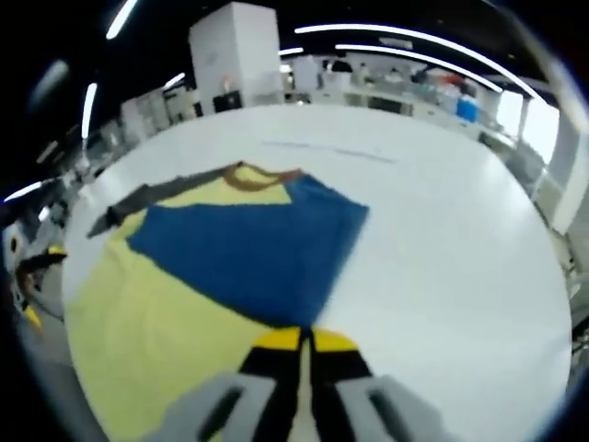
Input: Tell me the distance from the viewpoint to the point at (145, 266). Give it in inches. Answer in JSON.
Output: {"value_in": 6.8}
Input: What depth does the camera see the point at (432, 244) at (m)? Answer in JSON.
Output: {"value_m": 0.172}
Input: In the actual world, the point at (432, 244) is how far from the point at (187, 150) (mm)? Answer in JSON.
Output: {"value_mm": 653}
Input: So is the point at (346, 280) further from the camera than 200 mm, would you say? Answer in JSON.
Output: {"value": false}
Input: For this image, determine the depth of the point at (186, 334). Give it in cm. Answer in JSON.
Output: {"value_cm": 12.5}
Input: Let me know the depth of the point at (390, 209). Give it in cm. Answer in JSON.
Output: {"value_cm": 21.3}
